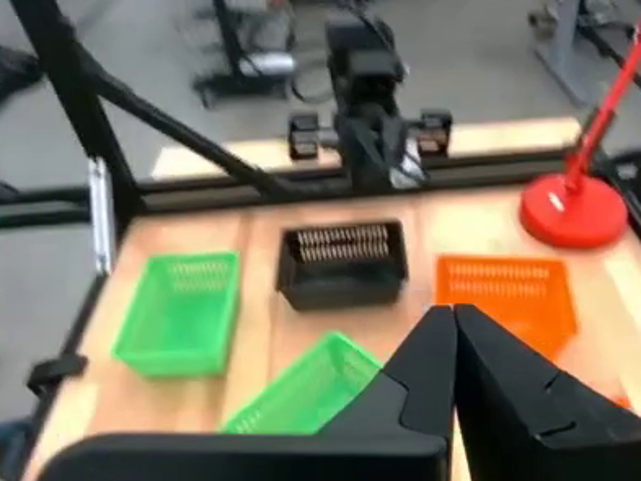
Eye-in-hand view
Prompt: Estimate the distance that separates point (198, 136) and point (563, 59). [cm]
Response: About 260.9 centimetres apart.

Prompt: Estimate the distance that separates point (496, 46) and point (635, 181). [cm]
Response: About 263.7 centimetres apart.

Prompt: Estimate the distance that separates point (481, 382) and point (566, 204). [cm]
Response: About 69.3 centimetres apart.

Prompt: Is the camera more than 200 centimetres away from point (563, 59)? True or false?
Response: True.

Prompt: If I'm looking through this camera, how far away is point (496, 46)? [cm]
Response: It's about 306.6 centimetres away.

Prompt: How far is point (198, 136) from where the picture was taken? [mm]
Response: Point (198, 136) sits about 751 millimetres away.

